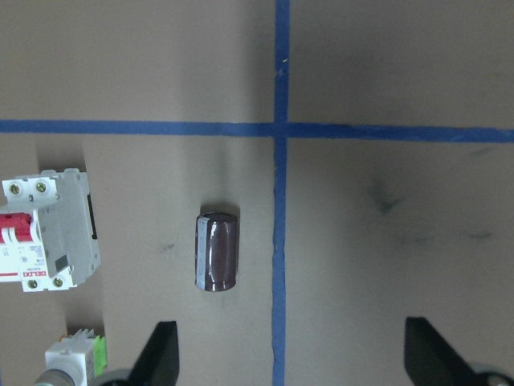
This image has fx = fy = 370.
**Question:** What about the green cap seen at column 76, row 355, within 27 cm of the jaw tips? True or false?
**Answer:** true

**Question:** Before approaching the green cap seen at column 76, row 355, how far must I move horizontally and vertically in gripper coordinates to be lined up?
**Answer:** left by 14.6 cm; down by 7.1 cm

